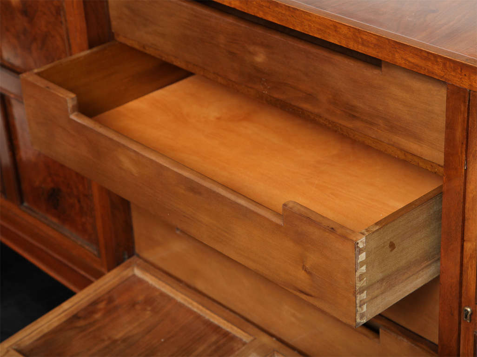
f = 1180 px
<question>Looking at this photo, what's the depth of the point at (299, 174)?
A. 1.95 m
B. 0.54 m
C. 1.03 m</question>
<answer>A.</answer>
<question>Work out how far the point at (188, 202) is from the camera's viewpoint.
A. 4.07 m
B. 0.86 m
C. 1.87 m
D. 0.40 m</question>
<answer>C.</answer>
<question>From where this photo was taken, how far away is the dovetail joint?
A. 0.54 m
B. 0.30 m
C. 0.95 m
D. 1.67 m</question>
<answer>D.</answer>
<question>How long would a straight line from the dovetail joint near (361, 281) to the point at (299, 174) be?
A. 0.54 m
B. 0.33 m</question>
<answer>B.</answer>
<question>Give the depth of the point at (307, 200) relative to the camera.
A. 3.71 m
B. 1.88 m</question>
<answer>B.</answer>
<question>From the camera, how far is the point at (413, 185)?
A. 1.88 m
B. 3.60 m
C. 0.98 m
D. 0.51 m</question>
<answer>A.</answer>
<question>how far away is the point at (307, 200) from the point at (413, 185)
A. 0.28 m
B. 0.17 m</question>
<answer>B.</answer>
